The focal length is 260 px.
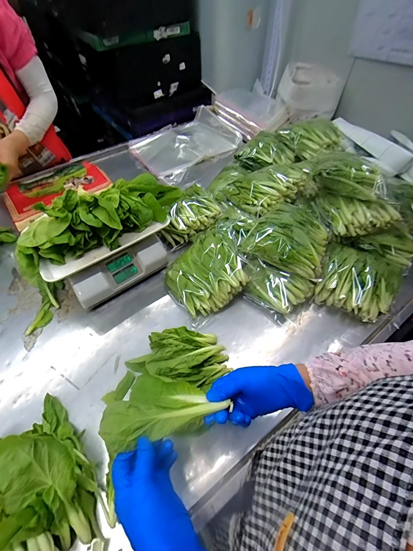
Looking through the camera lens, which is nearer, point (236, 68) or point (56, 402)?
point (56, 402)

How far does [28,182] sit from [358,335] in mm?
1139

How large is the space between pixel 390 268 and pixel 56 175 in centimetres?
111.8

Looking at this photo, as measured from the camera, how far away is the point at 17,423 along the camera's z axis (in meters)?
0.484

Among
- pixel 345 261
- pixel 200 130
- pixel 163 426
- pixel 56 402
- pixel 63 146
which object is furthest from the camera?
pixel 200 130

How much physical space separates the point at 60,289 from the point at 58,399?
0.271 m

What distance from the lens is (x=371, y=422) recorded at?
21.4cm

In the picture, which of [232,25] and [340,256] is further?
[232,25]

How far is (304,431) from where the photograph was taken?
11.00 inches

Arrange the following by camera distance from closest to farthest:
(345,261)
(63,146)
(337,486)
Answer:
1. (337,486)
2. (345,261)
3. (63,146)

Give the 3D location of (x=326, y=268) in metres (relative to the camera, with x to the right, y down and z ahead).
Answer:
(0.297, -0.016, 0.644)

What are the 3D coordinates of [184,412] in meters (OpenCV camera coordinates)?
(-0.031, 0.190, 0.362)

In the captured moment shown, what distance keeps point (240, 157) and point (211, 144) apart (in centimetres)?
32.2

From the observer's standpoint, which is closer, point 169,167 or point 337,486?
point 337,486

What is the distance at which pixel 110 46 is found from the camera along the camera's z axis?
38.39 inches

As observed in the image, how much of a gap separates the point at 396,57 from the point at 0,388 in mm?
1511

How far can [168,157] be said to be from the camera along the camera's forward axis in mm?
1043

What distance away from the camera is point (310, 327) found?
0.608 metres

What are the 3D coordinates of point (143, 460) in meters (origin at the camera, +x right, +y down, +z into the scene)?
(-0.077, 0.224, 0.315)

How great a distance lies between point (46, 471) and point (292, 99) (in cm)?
134.5

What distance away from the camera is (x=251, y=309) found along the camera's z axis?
24.87 inches

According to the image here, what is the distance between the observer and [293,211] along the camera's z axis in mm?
644

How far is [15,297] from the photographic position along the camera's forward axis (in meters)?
0.657
